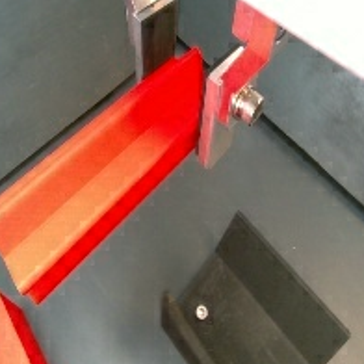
**Distance of the dark fixture at pixel (257, 320) from the lens?
Options: 27.6 centimetres | 45.1 centimetres | 73.7 centimetres**
27.6 centimetres

**Under 40 centimetres from the camera, the surface at (275, 300)?
Options: Yes | No**
Yes

**Please tell me the depth of the surface at (205, 355) as seen from the camera.
Options: 71.4 centimetres | 21.3 centimetres | 39.0 centimetres**
21.3 centimetres

**If I'm looking through this camera, how far away is the surface at (184, 140)?
Options: 7.8 centimetres | 4.5 centimetres | 13.6 centimetres | 23.5 centimetres**
13.6 centimetres

**If I'm looking through this camera, how far away is the surface at (236, 229)?
Options: 93.1 centimetres | 167.7 centimetres | 51.7 centimetres | 28.7 centimetres**
28.7 centimetres

**Depth of the surface at (283, 311) from the viewer?
Options: 13.6 centimetres | 27.2 centimetres | 19.2 centimetres**
27.2 centimetres

**From the camera's point of view, how much farther is the surface at (2, 73) than the surface at (8, 255)?
Options: 51.1 centimetres | 20.4 centimetres | 32.3 centimetres | 80.7 centimetres**
20.4 centimetres

